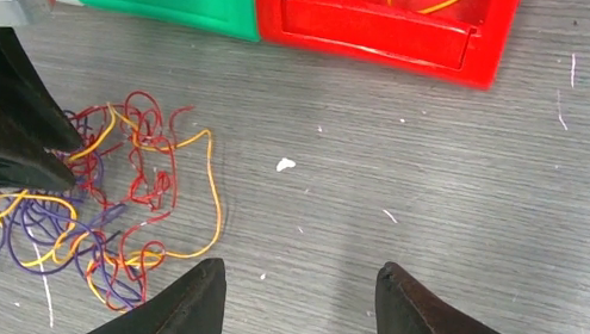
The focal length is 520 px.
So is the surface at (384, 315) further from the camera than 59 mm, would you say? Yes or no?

Yes.

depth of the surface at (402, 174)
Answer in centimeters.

The z-distance from the camera to the surface at (402, 174) is 26.9 cm.

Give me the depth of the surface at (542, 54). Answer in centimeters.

The distance from the camera to the surface at (542, 54) is 25.9 cm.

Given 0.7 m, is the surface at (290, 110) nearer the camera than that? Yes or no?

Yes.

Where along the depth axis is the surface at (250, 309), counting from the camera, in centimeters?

Relative to the camera, the surface at (250, 309) sits at a depth of 28.0 cm.

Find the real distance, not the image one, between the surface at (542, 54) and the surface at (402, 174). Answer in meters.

The surface at (542, 54) and the surface at (402, 174) sit about 0.092 m from each other.

